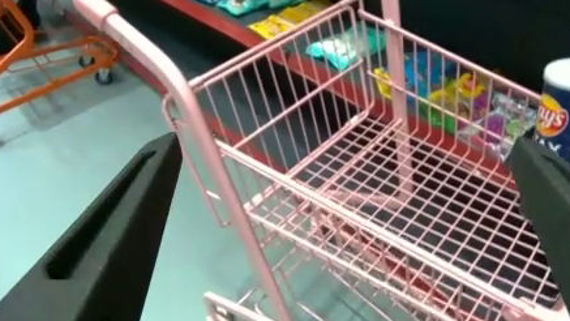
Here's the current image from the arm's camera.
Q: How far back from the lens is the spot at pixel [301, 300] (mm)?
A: 1079 mm
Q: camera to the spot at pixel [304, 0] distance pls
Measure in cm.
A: 122.7 cm
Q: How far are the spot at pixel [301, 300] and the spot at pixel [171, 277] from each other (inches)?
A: 14.6 in
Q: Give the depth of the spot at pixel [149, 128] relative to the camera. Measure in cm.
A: 166.0 cm
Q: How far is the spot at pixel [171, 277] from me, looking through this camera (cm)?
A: 118.4 cm
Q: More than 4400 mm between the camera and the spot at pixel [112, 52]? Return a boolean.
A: false
